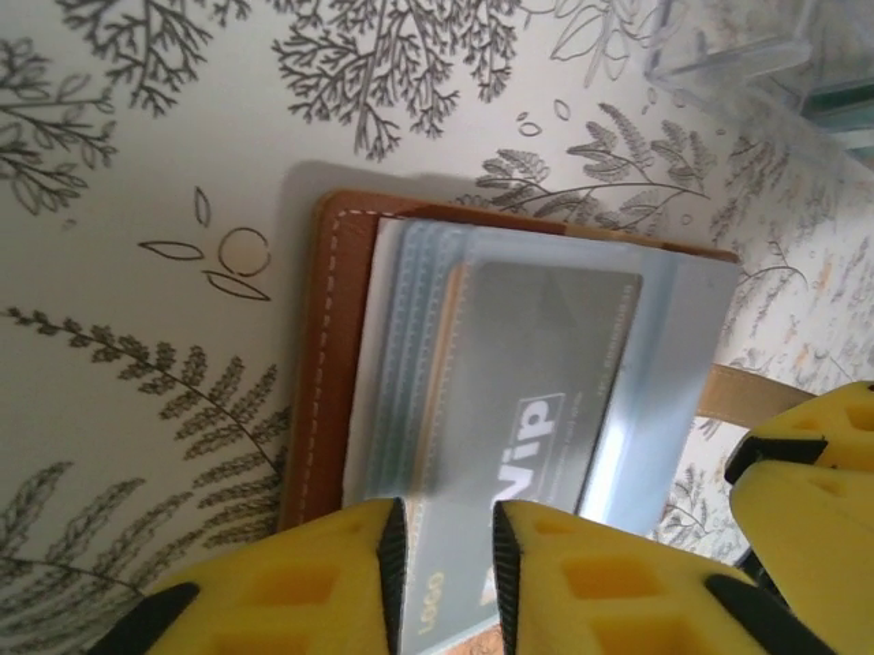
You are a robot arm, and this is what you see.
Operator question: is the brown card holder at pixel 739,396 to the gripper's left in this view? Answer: Nope.
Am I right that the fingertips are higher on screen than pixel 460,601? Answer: Yep.
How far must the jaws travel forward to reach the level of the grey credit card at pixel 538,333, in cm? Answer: Approximately 2.7 cm.
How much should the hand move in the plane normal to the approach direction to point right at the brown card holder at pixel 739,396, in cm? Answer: 11.0 cm to the right, 3.8 cm down.
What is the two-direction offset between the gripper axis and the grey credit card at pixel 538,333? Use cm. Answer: 1.8 cm to the right, 2.4 cm up.
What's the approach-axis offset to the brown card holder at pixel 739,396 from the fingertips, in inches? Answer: Approximately 3.9 in.
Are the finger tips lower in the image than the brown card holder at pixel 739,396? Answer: Yep.
